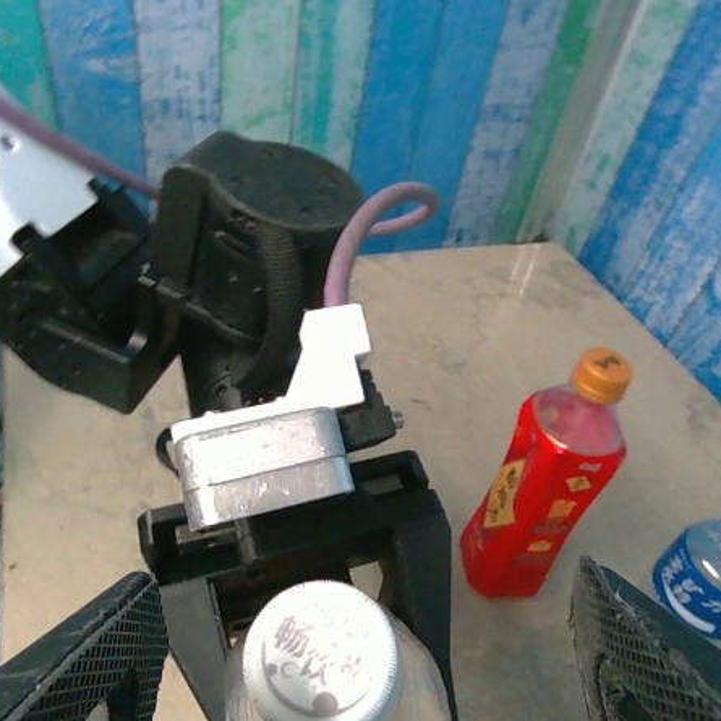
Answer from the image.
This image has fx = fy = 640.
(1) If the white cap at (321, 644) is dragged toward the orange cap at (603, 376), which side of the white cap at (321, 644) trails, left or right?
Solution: left
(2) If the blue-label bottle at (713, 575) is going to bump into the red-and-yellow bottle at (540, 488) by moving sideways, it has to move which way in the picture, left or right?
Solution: left
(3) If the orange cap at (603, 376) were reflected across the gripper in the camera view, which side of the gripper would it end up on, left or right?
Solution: left
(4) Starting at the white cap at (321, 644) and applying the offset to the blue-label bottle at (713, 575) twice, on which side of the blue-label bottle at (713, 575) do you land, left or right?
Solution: right
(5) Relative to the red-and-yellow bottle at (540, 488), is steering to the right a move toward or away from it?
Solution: toward
